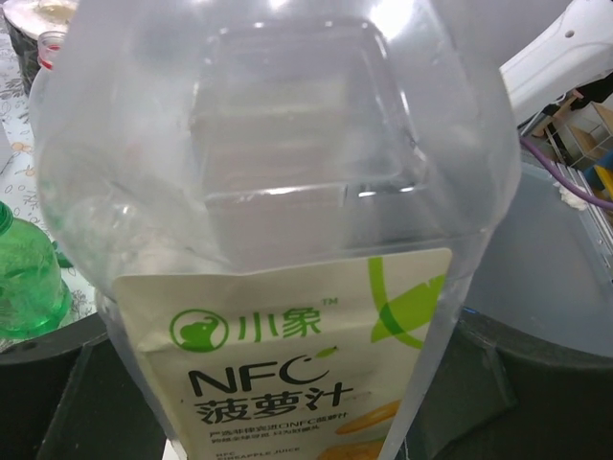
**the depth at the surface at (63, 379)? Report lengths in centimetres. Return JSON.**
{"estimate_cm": 7}

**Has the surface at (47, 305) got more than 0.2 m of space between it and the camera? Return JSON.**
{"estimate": true}

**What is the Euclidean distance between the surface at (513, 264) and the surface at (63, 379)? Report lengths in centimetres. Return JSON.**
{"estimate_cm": 65}

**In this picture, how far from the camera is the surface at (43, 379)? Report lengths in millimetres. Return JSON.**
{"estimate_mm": 61}

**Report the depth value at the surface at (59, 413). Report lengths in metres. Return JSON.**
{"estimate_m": 0.07}

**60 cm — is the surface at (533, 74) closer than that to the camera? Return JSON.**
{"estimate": true}

